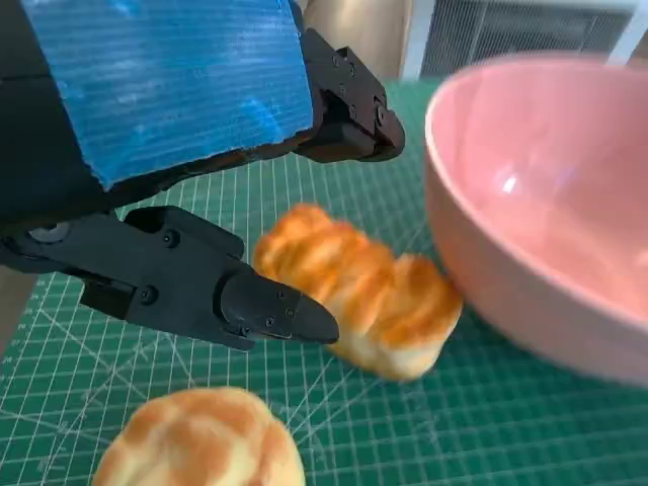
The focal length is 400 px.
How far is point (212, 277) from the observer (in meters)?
0.094

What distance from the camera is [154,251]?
8.2cm

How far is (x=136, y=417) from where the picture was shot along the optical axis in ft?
0.490

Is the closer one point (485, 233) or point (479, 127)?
point (485, 233)

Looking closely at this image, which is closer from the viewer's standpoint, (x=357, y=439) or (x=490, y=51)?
(x=357, y=439)

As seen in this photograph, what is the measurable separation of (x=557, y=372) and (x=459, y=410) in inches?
2.37

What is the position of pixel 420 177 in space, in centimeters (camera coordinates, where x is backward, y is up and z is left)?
(-30.9, 5.3, -7.6)

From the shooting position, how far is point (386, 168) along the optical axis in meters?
0.314

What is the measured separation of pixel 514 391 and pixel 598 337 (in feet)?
0.265

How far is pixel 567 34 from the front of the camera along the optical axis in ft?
3.928

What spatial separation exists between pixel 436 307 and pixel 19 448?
0.201m

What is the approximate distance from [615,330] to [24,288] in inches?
11.33

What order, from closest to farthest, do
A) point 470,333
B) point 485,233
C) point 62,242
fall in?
point 62,242 < point 485,233 < point 470,333

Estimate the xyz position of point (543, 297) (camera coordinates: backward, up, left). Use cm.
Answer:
(-13.6, -1.8, -7.6)

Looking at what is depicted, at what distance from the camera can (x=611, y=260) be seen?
0.255 m

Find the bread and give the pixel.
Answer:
[359, 288]

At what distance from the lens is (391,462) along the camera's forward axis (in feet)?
0.581

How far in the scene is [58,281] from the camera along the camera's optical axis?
23.5 centimetres
